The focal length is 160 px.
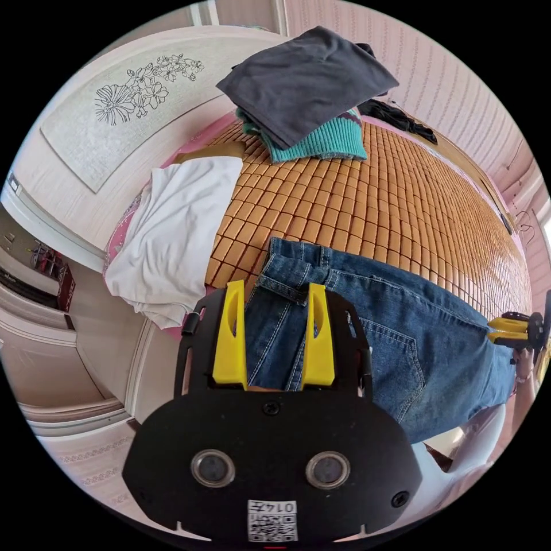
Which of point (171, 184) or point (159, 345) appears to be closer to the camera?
point (171, 184)

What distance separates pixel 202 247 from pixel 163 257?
0.082 m

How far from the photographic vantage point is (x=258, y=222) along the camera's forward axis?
298 mm

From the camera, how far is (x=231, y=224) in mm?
298

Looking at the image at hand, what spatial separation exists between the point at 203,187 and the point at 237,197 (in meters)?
0.078

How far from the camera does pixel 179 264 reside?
0.819ft

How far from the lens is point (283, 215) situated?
301 mm

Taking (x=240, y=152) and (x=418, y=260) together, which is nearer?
(x=418, y=260)

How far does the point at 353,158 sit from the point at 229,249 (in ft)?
1.369

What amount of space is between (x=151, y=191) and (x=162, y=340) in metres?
0.917

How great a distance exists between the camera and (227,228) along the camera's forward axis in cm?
29.5

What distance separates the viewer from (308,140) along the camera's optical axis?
30.1 cm

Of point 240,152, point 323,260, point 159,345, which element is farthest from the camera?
point 159,345

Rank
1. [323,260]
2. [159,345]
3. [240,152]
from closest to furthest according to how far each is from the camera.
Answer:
1. [323,260]
2. [240,152]
3. [159,345]

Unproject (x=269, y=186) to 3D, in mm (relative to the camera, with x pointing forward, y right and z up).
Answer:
(327, -16, 213)

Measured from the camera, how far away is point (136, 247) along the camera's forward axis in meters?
0.246

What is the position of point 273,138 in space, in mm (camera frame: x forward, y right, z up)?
(293, -8, 337)

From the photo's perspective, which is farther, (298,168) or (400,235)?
(298,168)

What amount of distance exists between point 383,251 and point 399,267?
4.5 centimetres

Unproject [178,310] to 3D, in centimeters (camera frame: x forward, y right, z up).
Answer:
(23.5, -16.2, -4.8)

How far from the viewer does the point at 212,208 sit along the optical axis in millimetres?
277

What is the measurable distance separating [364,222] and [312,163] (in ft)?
0.726

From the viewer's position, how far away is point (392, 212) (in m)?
0.293
